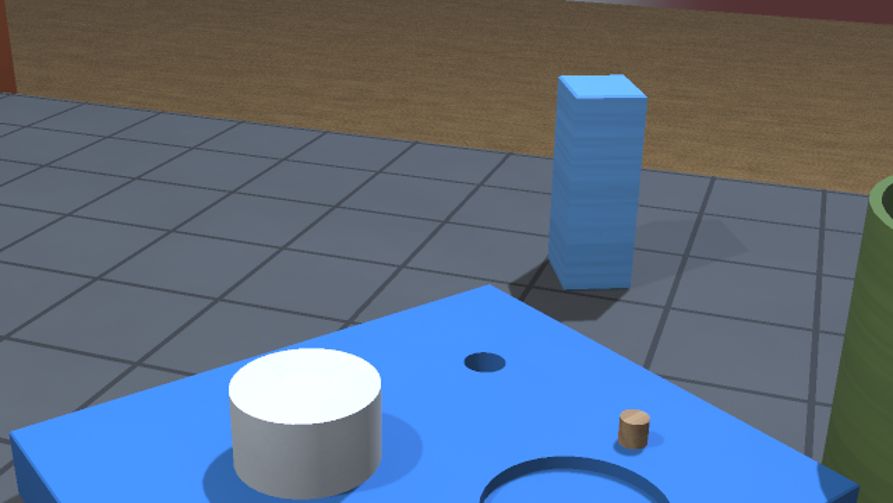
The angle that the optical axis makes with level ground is 23 degrees.
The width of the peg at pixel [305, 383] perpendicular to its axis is 37 mm.
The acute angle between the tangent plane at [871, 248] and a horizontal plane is 90 degrees.
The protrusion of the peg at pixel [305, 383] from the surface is 21 mm.
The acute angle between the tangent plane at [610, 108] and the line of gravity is 0 degrees.
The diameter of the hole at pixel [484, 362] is 12 mm.
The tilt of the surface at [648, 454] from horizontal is 2 degrees.
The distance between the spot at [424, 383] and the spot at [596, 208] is 123 mm.
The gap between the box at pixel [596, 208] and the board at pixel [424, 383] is 47 mm.
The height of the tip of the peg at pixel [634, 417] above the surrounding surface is 7 mm.
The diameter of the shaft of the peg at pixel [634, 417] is 8 mm.
